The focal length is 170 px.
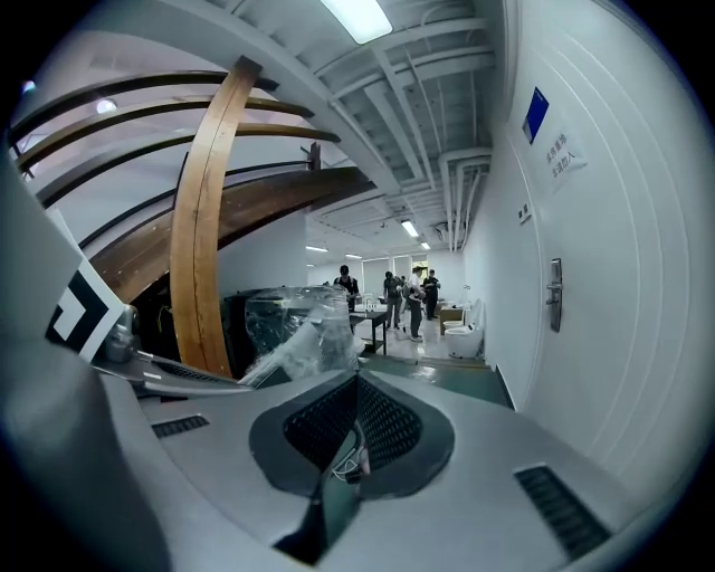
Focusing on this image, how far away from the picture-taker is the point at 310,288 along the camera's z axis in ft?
3.376

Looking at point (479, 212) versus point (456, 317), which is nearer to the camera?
point (479, 212)

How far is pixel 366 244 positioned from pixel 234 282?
3.361 meters

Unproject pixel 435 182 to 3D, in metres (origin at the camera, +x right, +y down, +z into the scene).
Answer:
(0.951, -1.265, 1.781)

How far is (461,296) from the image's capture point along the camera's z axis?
4.242 metres

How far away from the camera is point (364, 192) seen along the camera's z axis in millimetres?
2157

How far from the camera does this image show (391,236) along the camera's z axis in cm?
413.9

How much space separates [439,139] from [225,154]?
160.6 centimetres

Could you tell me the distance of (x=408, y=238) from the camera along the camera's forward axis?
414.5 cm

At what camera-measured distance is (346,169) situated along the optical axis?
4.714 feet

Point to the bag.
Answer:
(315, 343)

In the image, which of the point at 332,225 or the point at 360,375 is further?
the point at 332,225

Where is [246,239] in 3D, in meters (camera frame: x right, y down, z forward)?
(-1.289, -0.536, 1.725)

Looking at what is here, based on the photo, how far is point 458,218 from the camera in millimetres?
2756

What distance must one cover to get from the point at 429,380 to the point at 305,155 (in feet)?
13.178

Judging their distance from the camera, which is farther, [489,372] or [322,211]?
[322,211]

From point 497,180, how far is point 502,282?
101.3cm

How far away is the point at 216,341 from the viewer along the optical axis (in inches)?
17.04
